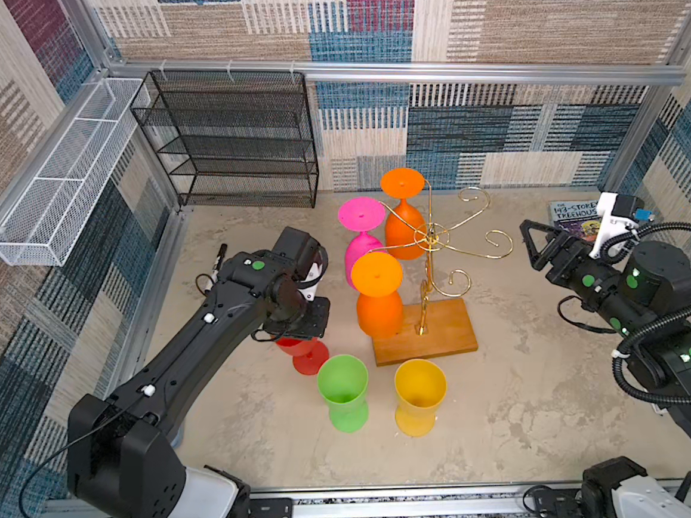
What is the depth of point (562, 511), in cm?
75.2
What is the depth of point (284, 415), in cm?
86.7
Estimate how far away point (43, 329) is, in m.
0.77
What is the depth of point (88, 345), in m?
0.89
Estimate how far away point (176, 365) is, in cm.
46.3
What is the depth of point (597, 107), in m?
1.08
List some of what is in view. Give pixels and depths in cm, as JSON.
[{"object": "yellow plastic wine glass", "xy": [420, 384], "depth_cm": 79.2}, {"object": "green plastic wine glass", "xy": [343, 379], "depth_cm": 79.3}, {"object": "white mesh basket", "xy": [44, 222], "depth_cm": 72.0}, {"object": "black wire shelf", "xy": [225, 139], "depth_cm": 112.5}]
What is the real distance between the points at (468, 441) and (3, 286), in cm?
81.1
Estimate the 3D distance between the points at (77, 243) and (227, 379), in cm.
38.5
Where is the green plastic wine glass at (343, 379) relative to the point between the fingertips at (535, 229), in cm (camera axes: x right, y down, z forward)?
-29.9, 26.1, 10.6
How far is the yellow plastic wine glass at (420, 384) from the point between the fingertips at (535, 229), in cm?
33.2
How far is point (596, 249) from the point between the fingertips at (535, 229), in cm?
11.1
